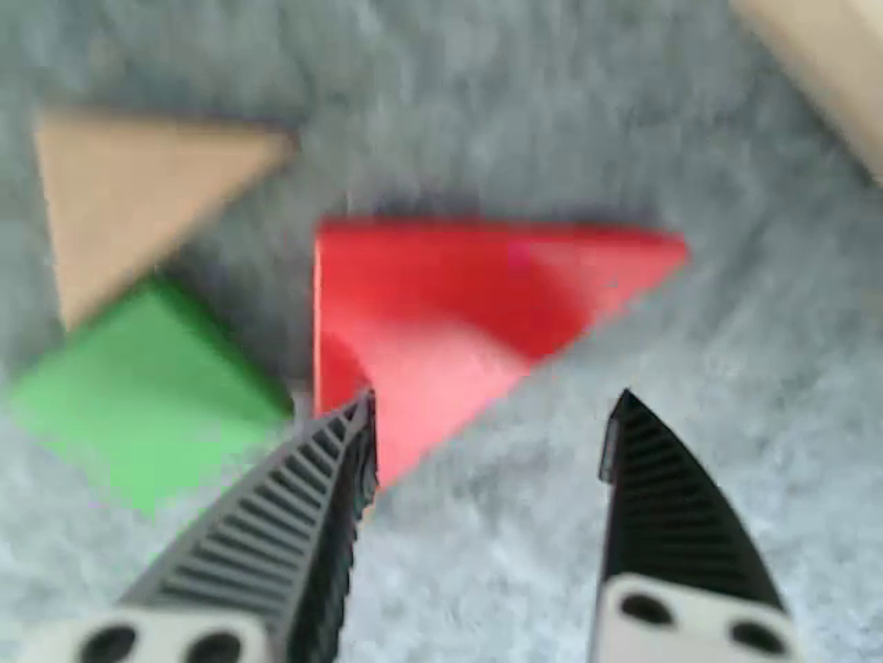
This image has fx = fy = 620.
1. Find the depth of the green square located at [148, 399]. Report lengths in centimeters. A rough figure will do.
11
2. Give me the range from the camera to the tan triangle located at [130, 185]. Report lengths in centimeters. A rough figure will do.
9
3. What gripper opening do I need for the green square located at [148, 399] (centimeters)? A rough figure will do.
3
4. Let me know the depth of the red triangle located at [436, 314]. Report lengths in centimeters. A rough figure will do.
11
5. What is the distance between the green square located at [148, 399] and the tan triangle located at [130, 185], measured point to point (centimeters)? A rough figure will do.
4
